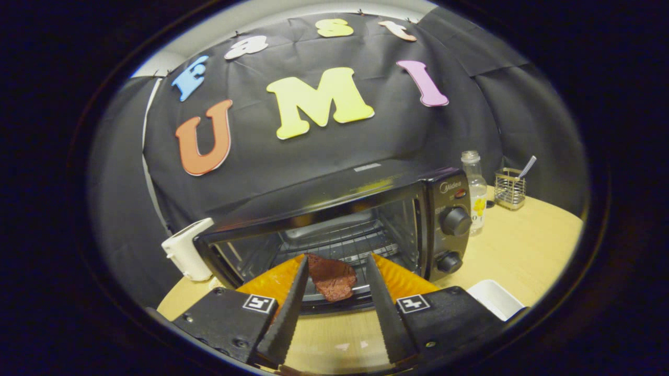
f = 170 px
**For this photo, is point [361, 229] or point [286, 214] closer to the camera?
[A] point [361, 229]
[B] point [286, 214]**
B

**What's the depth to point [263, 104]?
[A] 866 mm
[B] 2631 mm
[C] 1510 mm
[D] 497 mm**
D

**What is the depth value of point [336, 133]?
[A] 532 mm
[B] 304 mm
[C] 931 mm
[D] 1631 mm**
A

